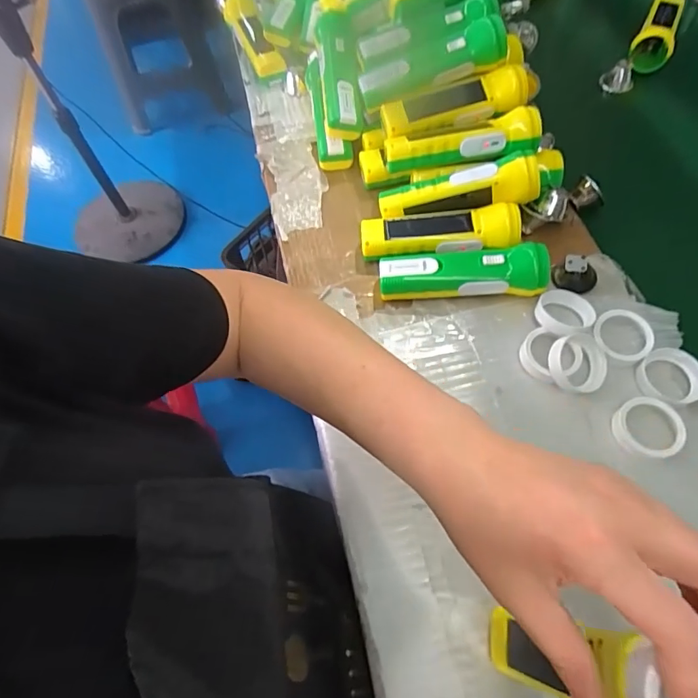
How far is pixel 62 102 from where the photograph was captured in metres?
1.224

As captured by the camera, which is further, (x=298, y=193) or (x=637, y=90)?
(x=637, y=90)

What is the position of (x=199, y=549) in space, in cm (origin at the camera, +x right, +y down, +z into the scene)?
(-7.3, 9.7, 22.3)

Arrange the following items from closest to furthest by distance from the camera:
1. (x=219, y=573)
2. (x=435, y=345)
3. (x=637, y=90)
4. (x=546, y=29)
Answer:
1. (x=219, y=573)
2. (x=435, y=345)
3. (x=637, y=90)
4. (x=546, y=29)

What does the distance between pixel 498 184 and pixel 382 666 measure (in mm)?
440

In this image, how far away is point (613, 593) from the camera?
0.180m

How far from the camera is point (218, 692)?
20.0cm

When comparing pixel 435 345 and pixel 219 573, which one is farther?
pixel 435 345

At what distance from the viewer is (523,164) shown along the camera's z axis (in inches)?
18.18

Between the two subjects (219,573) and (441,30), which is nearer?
(219,573)

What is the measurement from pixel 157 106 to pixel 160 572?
1.915 meters

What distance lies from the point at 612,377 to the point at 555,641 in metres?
0.287

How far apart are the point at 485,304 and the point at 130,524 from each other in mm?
378

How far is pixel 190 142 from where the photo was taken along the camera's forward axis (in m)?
1.763

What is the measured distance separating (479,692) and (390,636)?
6.8cm

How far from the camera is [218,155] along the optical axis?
1776 mm

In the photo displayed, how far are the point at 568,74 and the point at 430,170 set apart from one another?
0.730 meters

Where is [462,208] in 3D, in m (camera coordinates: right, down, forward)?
(0.121, -0.150, 0.491)

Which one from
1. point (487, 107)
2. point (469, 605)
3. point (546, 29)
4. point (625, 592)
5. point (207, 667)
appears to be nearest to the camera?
point (625, 592)

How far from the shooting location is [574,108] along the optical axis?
954 mm

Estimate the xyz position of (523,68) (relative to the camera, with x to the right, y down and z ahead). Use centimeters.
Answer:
(19.8, -31.7, 51.9)

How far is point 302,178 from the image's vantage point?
1.860ft

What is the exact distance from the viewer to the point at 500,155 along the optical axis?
48.6cm
